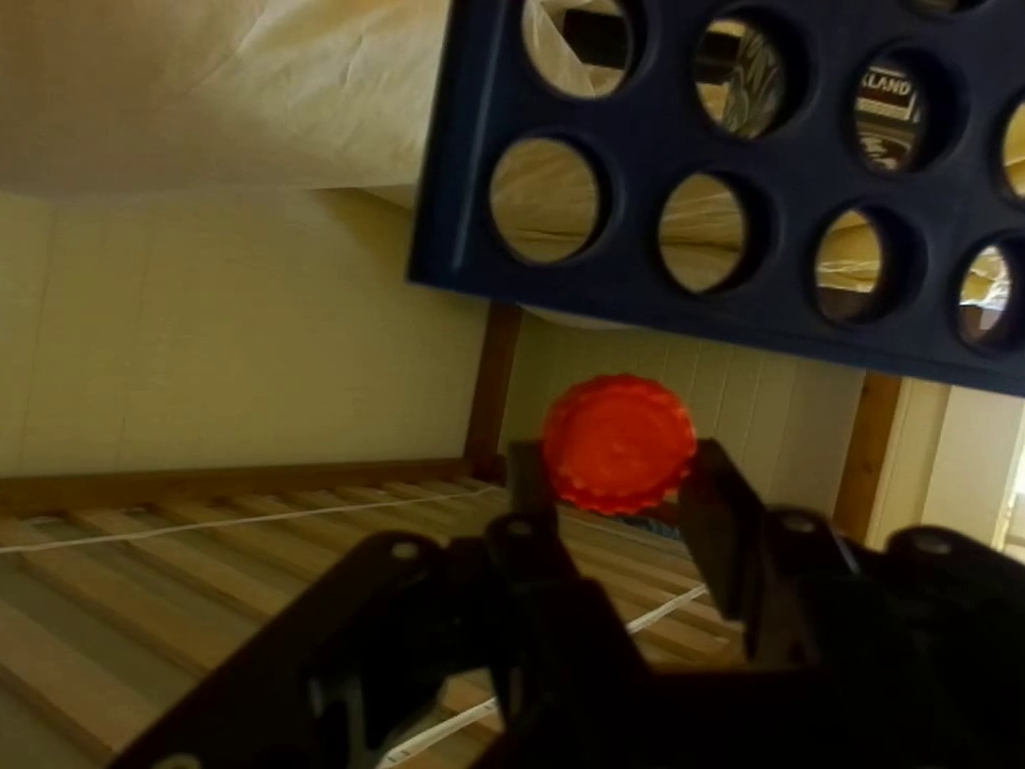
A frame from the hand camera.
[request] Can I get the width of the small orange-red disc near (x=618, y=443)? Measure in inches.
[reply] 1.2
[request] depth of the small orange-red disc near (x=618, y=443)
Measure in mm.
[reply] 157
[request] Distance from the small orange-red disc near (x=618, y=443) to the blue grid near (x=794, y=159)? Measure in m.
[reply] 0.067
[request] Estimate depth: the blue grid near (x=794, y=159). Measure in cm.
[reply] 15.8
